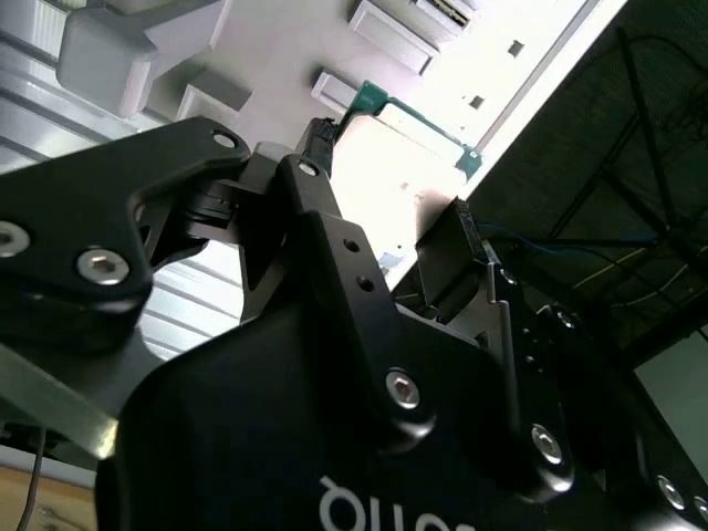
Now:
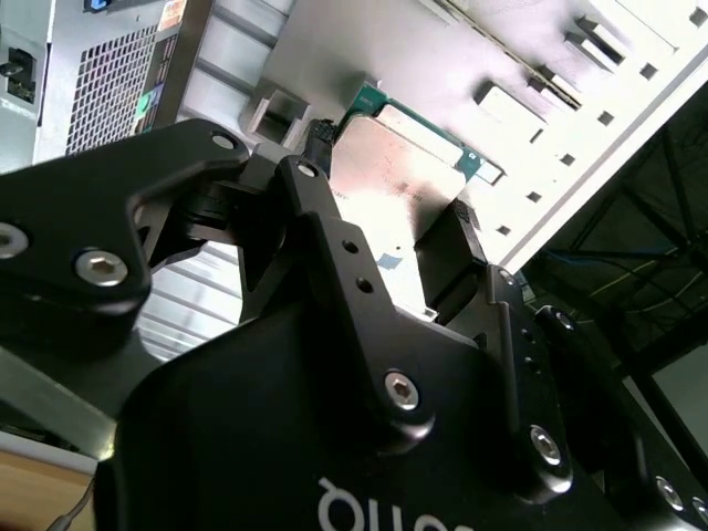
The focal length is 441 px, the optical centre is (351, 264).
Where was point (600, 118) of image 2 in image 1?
[509, 45]
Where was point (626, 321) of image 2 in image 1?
[611, 315]
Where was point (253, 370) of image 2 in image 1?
on the gripper
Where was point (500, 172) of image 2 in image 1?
hidden
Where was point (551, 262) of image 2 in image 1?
[530, 252]
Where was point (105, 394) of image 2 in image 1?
on the gripper
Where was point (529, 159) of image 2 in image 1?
[428, 98]
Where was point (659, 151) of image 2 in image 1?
[639, 133]
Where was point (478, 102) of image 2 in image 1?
[352, 19]
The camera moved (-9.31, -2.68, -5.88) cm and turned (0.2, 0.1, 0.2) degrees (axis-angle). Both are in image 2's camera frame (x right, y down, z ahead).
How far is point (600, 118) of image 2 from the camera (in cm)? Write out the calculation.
Same point in image 1: (509, 45)
Lens distortion: small
With the camera's turn undone = (509, 45) rotated by (-0.2, -0.1, -0.2) degrees = (507, 47)
Disparity in x = 507 - 600 = -93 px
Pixels from centre = 507 - 351 = 156 px
Depth = (focal length · move right - pixels from centre · move ahead) / disparity = (441 · (-9.31) - 156 · (-5.88)) / (-93) = (-4105.71 - (-917.28)) / (-93) = -3188.43 / (-93) = 34.3 cm
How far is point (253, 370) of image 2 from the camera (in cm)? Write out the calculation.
Same point in image 1: it moves with the camera, so can't triangulate
Depth by eye ≈ 6.8 cm
